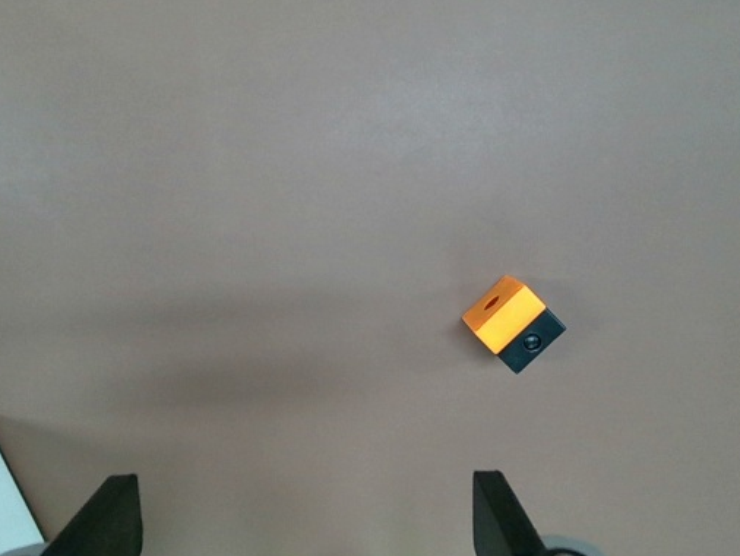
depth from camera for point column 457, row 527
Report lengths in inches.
27.4

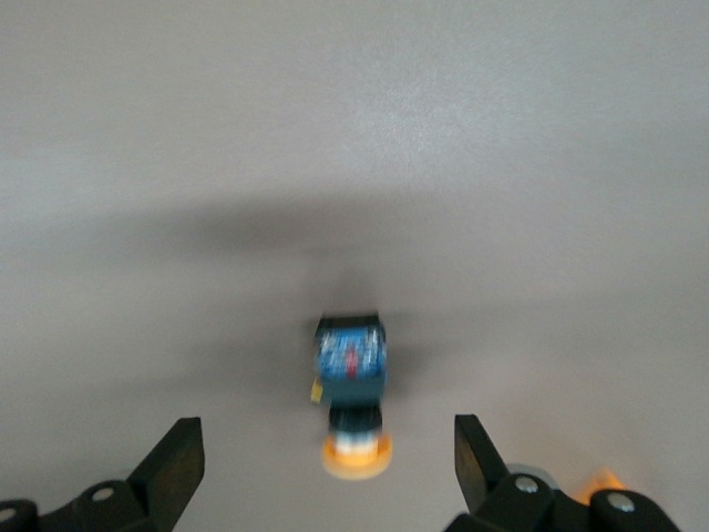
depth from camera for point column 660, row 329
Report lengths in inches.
9.1

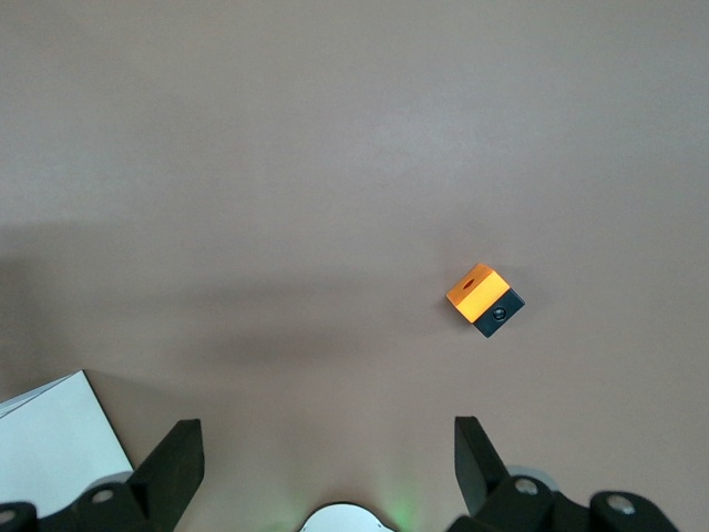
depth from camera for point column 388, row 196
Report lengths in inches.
24.4

